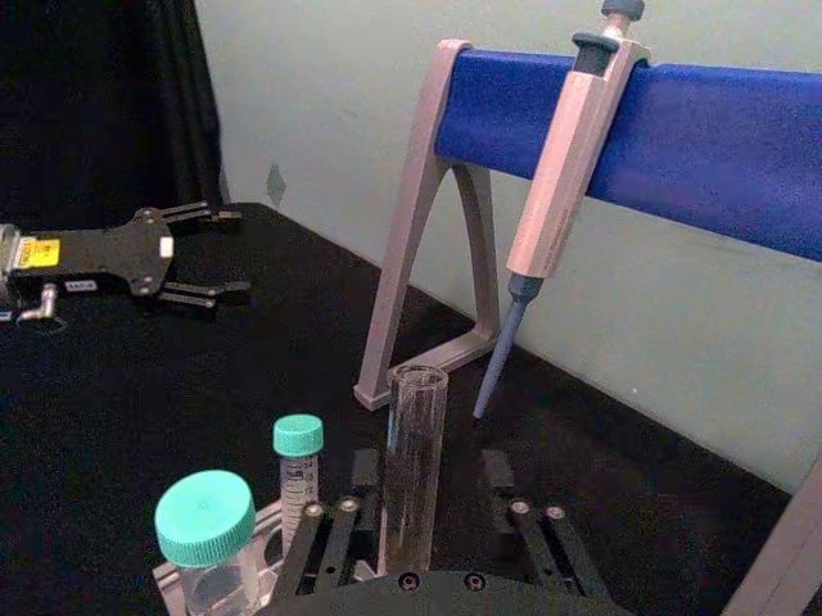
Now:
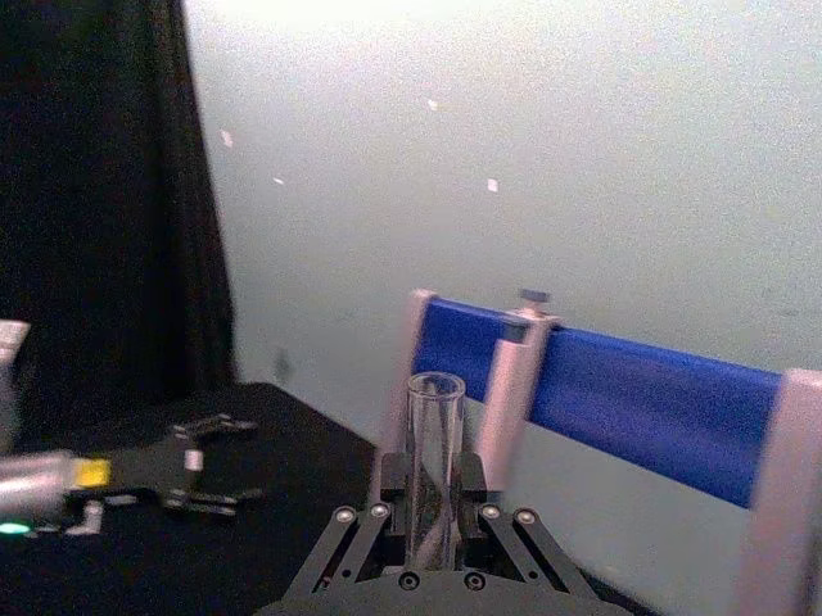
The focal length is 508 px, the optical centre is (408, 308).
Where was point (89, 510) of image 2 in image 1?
[36, 295]
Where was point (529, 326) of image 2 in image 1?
[615, 50]
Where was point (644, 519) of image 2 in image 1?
[687, 342]
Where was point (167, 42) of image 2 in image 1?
out of view
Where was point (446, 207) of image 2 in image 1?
out of view
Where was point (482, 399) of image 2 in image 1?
[528, 173]
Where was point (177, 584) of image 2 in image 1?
[157, 388]
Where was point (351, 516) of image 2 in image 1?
on the gripper
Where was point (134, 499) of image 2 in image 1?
[96, 285]
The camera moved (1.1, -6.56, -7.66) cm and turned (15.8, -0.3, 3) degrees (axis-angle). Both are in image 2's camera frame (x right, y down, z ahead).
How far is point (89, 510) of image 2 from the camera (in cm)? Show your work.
In image 1: (36, 295)
Lens distortion: small
Without the rotation = (36, 295) rotated by (-15.8, 0.3, -3) degrees = (30, 458)
Disparity in x = 30 - 89 = -59 px
Pixels from centre = 30 - 408 = -378 px
Depth = (focal length · move right - pixels from centre · move ahead) / disparity = (508 · 1.1 - (-378) · (-7.66)) / (-59) = (558.8 - 2895.48) / (-59) = -2336.68 / (-59) = 39.6 cm
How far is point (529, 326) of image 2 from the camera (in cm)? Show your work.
In image 1: (615, 50)
Lens distortion: small
Without the rotation = (615, 50) rotated by (-15.8, 0.3, -3) degrees = (589, 199)
Disparity in y = 199 - 326 = -127 px
Pixels from centre = 199 - 308 = -109 px
Depth = (focal length · move down - pixels from centre · move ahead) / disparity = (508 · (-6.56) - (-109) · (-7.66)) / (-127) = (-3332.48 - 834.94) / (-127) = -4167.42 / (-127) = 32.8 cm
